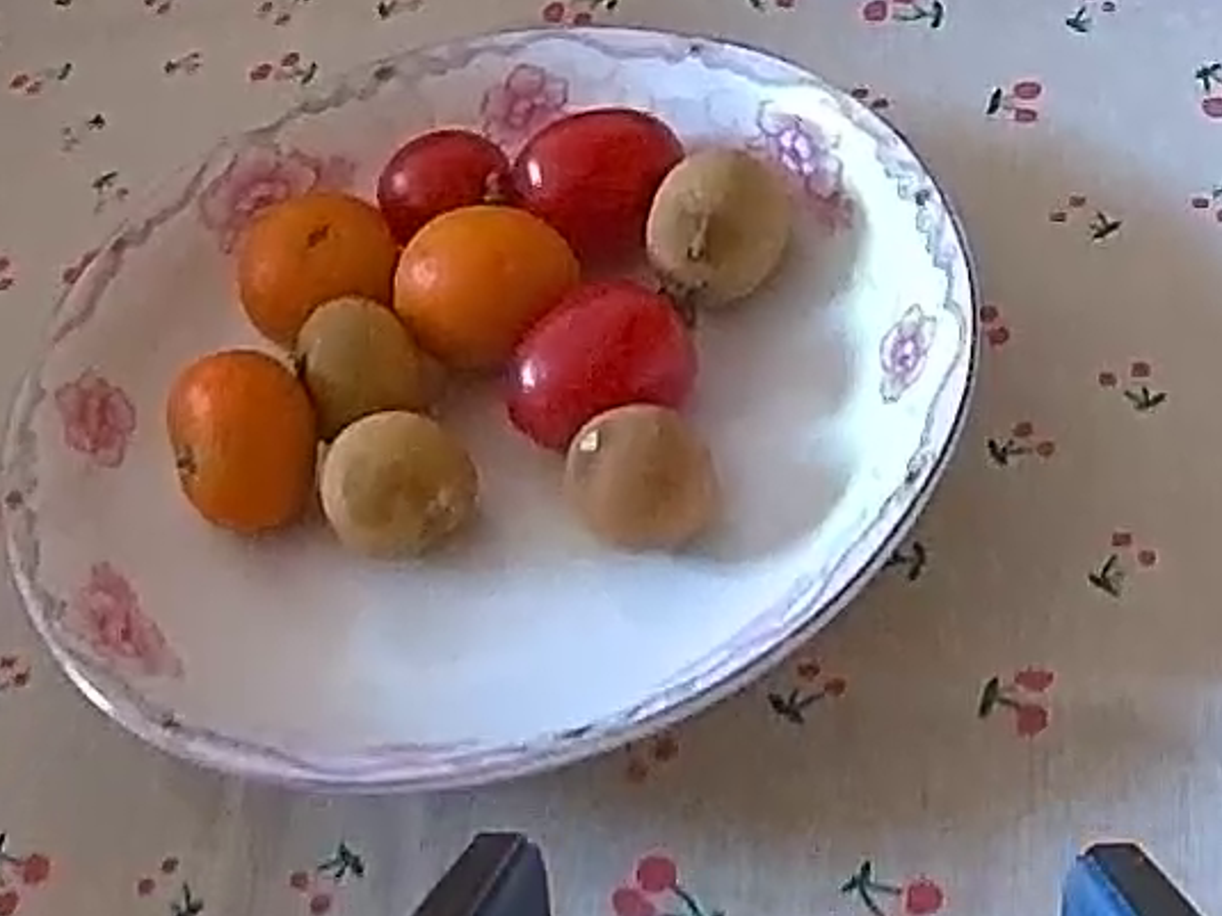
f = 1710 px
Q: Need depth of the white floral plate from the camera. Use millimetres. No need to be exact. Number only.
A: 295
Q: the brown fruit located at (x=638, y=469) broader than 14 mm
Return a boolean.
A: true
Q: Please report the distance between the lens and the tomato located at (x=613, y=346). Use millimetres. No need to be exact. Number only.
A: 308
